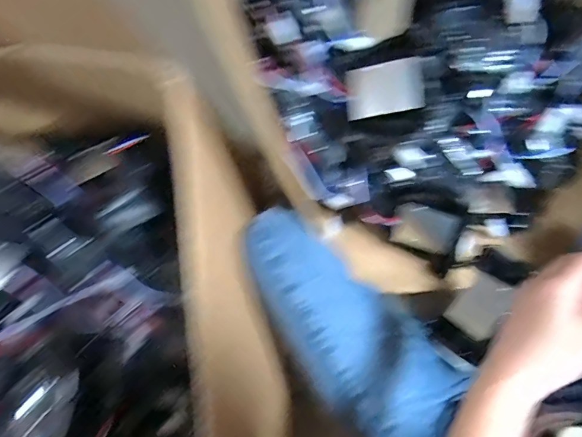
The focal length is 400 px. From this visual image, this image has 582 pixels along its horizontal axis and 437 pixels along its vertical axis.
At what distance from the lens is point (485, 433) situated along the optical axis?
0.25 meters

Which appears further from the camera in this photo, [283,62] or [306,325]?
[283,62]

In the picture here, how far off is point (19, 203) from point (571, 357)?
53.3 cm

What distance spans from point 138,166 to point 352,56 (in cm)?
30.7

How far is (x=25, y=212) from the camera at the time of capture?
1.518 feet

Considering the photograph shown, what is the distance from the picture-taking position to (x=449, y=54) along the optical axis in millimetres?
467

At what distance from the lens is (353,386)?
0.40 meters

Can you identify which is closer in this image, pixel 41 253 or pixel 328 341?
pixel 328 341

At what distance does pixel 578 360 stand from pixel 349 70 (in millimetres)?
394

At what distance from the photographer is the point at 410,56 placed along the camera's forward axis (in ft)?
1.53

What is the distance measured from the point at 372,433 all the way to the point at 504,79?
0.43 metres

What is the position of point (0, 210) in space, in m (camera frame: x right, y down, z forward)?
(-0.305, -0.009, 0.452)

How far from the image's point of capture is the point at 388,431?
39.0 centimetres

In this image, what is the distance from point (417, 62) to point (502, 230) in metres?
0.29

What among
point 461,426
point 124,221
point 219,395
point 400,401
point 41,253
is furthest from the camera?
point 124,221

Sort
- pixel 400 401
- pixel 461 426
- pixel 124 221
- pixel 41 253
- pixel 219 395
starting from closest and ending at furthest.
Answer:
1. pixel 461 426
2. pixel 219 395
3. pixel 400 401
4. pixel 41 253
5. pixel 124 221

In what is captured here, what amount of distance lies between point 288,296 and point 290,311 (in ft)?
0.05

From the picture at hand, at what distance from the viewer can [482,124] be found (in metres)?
0.49

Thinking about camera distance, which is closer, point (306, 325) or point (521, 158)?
point (306, 325)

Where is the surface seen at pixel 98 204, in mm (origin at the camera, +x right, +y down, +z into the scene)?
(-229, -17, 502)

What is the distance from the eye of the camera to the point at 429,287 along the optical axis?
1.762ft

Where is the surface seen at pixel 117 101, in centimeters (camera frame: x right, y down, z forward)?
(-19.1, -13.0, 46.2)

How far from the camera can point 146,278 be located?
502 millimetres
